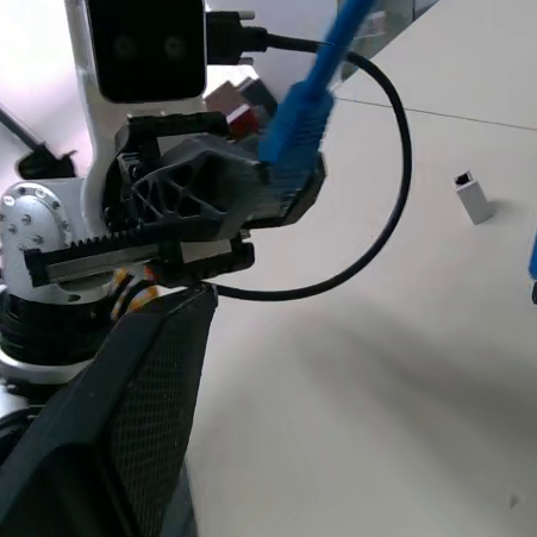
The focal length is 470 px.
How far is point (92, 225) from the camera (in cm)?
17.7
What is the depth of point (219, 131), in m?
0.168
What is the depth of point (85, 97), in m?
0.163
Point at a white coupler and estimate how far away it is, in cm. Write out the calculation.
Position in the image: (472, 198)
Edges: (459, 175), (485, 219)
Size in pixels = √((485 − 459)² + (219 − 175)²) = 51 px
Actual size ≈ 3.8 cm
Distance from the camera = focal length × actual size / size in pixels = 470 × 3.8 / 51 = 35.0 cm
